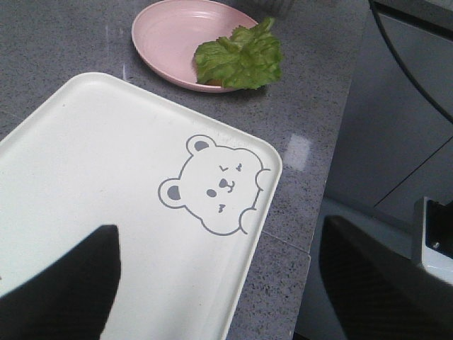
(1) What is the distance that the fingertips are from the frilly green lettuce leaf, in centimeters? Number only.
Solution: 38.8
